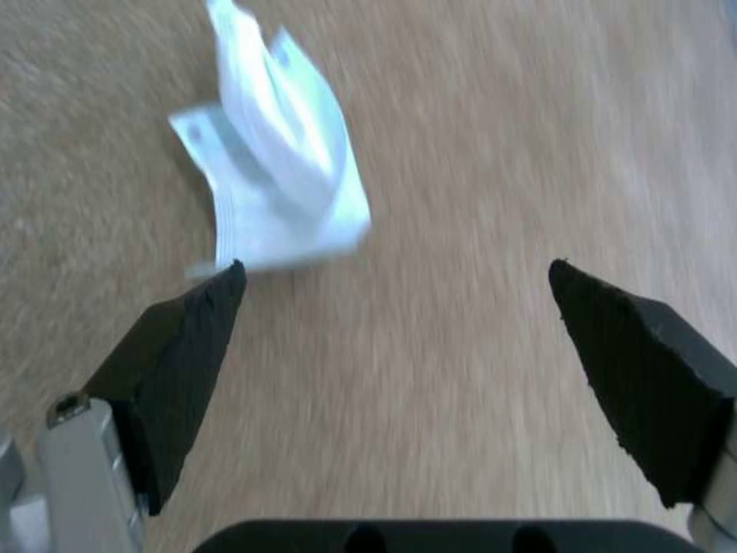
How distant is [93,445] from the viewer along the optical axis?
0.210 ft

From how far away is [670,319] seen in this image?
0.287ft

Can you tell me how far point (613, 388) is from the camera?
95 millimetres

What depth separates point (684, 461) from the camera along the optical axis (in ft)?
0.25

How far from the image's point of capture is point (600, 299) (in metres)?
0.10

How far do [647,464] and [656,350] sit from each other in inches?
0.80

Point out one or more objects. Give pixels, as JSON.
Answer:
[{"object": "wrapper", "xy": [276, 183]}]

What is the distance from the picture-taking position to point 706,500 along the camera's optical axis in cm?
7.3

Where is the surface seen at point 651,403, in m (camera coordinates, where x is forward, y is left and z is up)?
(0.084, -0.064, -0.022)

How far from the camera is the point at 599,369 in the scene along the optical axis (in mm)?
100

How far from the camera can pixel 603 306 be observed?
99 mm

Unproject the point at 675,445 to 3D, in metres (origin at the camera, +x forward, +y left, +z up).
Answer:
(0.078, -0.065, -0.028)
